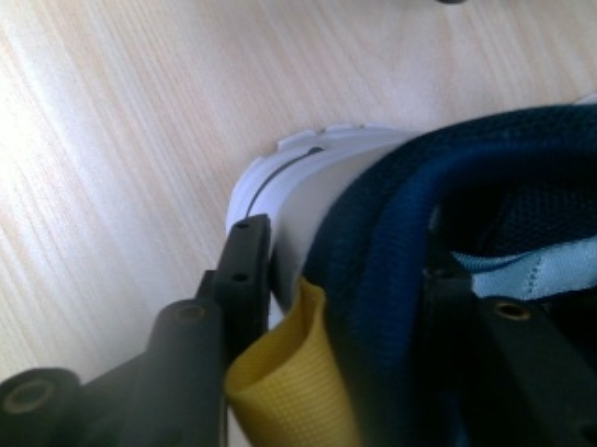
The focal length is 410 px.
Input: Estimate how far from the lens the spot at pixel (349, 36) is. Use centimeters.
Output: 15.0 cm
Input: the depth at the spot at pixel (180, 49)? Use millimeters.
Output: 152 mm
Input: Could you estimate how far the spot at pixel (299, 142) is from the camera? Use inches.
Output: 6.0 in
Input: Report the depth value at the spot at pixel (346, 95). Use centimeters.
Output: 15.3 cm
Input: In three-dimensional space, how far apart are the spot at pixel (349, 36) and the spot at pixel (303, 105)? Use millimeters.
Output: 30 mm
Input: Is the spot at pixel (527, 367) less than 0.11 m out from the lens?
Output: yep
